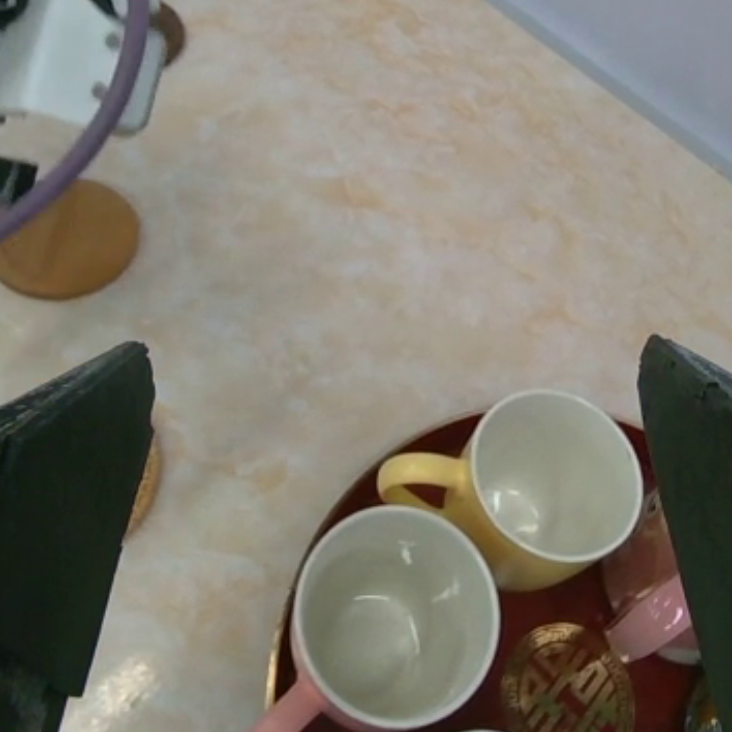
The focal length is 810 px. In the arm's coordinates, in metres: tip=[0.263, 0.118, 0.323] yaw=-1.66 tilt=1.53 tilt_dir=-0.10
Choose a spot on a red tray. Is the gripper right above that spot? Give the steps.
Red tray: at (555, 689)
Where the gripper would land: (293, 624)
Gap right in the image ≈ 0.141 m
Gap up in the image ≈ -0.002 m
Image right, in the arm's axes = (cos(yaw), sin(yaw)) = (cos(-1.66), sin(-1.66)) = (-0.089, -0.996)
Image up, in the arm's axes = (-sin(yaw), cos(yaw)) = (0.996, -0.089)
Move = gap right × image right + gap up × image up = 0.141 × (-0.089, -0.996) + (-0.002) × (0.996, -0.089) = (-0.015, -0.140) m
Target = tip + move = (0.263, 0.118) + (-0.015, -0.140) = (0.248, -0.022) m
Length of the move = √((-0.015)² + (-0.140)²) = 0.141 m
Lined up (within 0.02 m)? 0.141 ≥ 0.02, so no
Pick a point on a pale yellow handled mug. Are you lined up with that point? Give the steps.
Pale yellow handled mug: at (546, 489)
Where the gripper would land: (293, 624)
Gap right in the image ≈ 0.133 m
Gap up in the image ≈ 0.088 m
Image right, in the arm's axes = (cos(yaw), sin(yaw)) = (cos(-1.66), sin(-1.66)) = (-0.089, -0.996)
Image up, in the arm's axes = (-sin(yaw), cos(yaw)) = (0.996, -0.089)
Move = gap right × image right + gap up × image up = 0.133 × (-0.089, -0.996) + 0.088 × (0.996, -0.089) = (0.076, -0.140) m
Target = tip + move = (0.263, 0.118) + (0.076, -0.140) = (0.339, -0.022) m
Length of the move = √(0.076² + (-0.140)²) = 0.159 m
Lined up (within 0.02 m)? 0.159 ≥ 0.02, so no
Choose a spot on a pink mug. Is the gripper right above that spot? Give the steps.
Pink mug: at (656, 623)
Where the gripper would land: (293, 624)
Gap right in the image ≈ 0.148 m
Gap up in the image ≈ 0.006 m
Image right, in the arm's axes = (cos(yaw), sin(yaw)) = (cos(-1.66), sin(-1.66)) = (-0.089, -0.996)
Image up, in the arm's axes = (-sin(yaw), cos(yaw)) = (0.996, -0.089)
Move = gap right × image right + gap up × image up = 0.148 × (-0.089, -0.996) + 0.006 × (0.996, -0.089) = (-0.007, -0.148) m
Target = tip + move = (0.263, 0.118) + (-0.007, -0.148) = (0.256, -0.030) m
Length of the move = √((-0.007)² + (-0.148)²) = 0.148 m
Lined up (within 0.02 m)? 0.148 ≥ 0.02, so no
